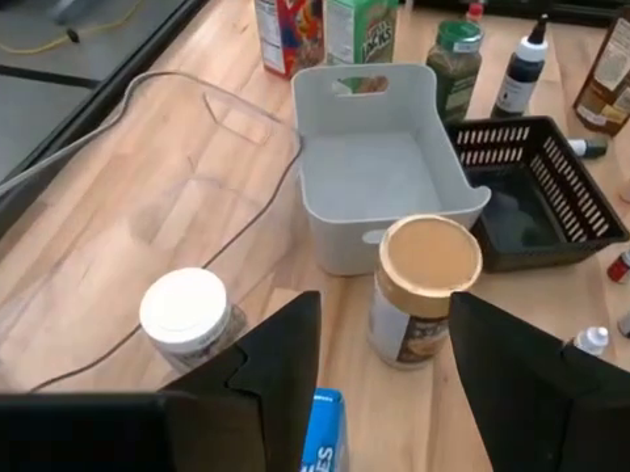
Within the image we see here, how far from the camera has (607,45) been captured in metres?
0.43

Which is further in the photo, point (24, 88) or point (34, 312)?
point (24, 88)

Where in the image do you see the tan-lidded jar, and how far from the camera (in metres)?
(423, 289), 0.227 metres

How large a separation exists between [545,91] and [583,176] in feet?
0.69

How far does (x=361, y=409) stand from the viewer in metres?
0.29

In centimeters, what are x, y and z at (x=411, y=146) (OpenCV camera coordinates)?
(10.4, -9.6, 45.0)

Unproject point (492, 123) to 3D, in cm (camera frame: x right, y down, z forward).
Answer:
(17.3, -10.9, 39.9)

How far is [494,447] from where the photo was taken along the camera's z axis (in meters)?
0.08

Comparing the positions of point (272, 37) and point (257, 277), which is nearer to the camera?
point (257, 277)

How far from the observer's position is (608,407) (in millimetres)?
50

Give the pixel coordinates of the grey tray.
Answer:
[378, 172]

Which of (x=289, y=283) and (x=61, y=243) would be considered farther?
(x=61, y=243)

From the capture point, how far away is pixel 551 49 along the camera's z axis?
1.888ft

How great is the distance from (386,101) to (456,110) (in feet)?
0.27

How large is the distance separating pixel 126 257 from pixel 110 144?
0.16 m

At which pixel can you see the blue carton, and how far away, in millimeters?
[322,430], 172 millimeters

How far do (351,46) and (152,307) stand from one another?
0.33 meters

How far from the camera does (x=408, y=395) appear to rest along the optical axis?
29.7cm

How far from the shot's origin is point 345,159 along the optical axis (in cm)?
44.4

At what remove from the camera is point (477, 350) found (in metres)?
0.09
